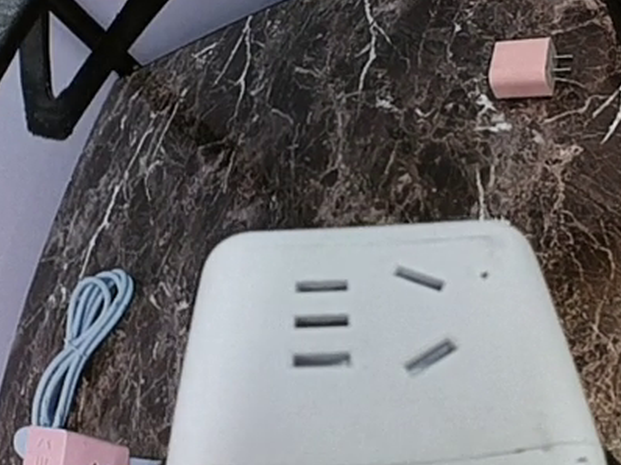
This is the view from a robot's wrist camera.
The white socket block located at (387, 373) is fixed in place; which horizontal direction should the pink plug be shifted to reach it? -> left
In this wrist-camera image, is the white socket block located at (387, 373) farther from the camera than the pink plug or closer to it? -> closer
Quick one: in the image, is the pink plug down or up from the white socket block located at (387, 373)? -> up
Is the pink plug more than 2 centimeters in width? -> Yes.
